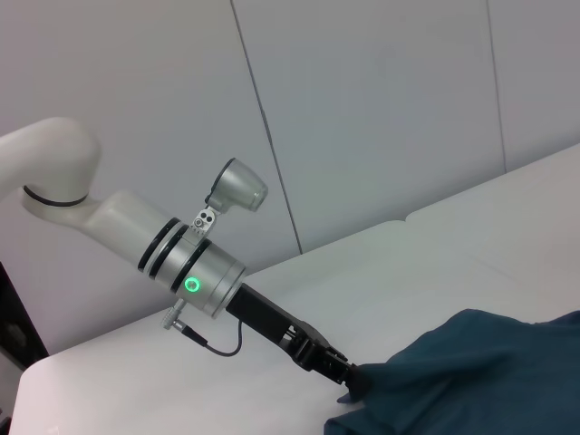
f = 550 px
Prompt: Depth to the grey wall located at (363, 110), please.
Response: 80.6 centimetres

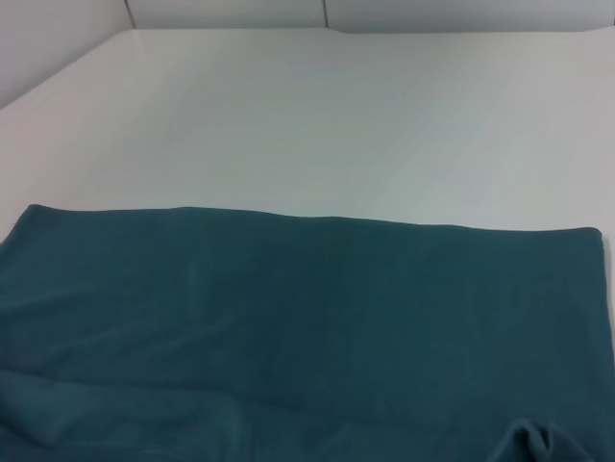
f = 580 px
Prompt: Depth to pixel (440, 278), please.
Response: 42.5 centimetres

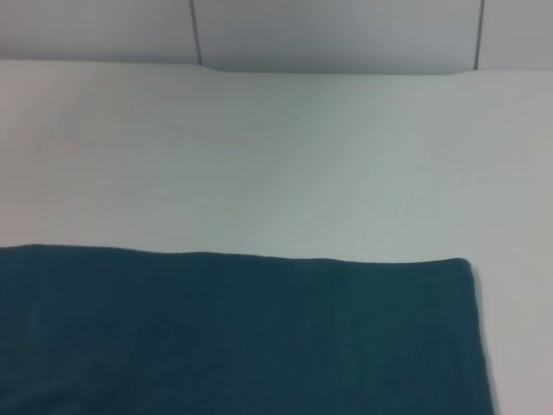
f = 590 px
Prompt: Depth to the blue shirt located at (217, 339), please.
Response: 39.7 centimetres

